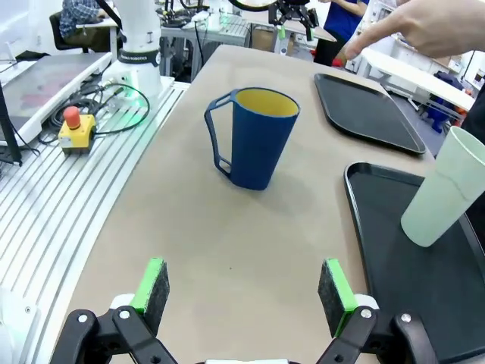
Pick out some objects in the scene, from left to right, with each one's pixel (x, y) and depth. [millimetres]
black chair: [60, 44]; 1829 mm
blue mug: [264, 119]; 282 mm
black tray: [358, 111]; 629 mm
black tray: [443, 282]; 293 mm
cardboard box: [444, 61]; 2987 mm
light green cup: [457, 179]; 250 mm

